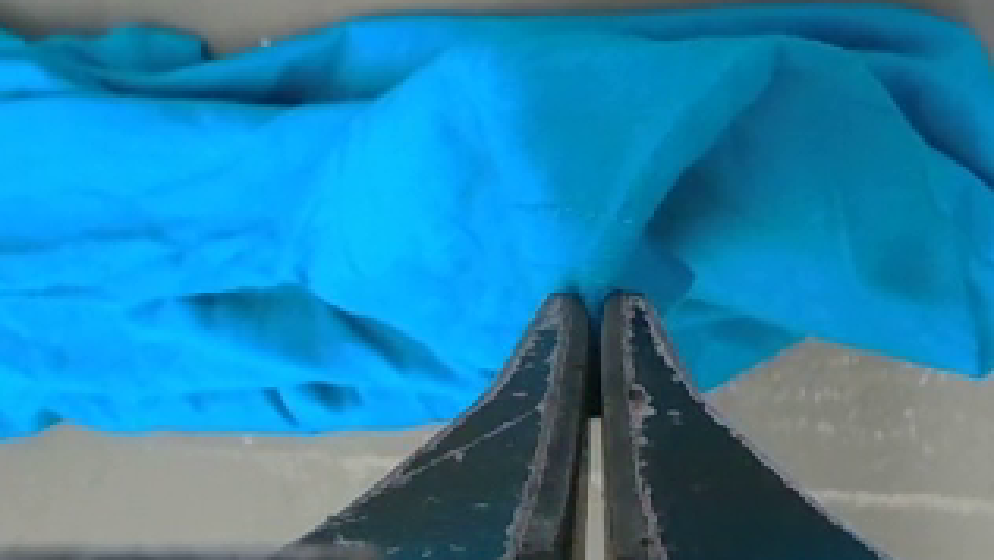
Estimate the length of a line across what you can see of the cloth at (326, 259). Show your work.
True span ≈ 10.6 cm
Edge pixels: (317, 429), (339, 27)
Span in pixels = sqrt((339 - 317)^2 + (429 - 27)^2) = 403 px
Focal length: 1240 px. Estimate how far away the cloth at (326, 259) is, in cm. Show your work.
Distance from the camera = focal length * true span / span in pixels = 1240 * 10.6 / 403 = 32.6 cm
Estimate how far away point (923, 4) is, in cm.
28.0
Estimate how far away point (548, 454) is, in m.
0.094
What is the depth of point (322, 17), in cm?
33.8
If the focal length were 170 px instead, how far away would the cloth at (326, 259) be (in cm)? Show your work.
Distance from the camera = focal length * true span / span in pixels = 170 * 10.6 / 403 = 4.5 cm
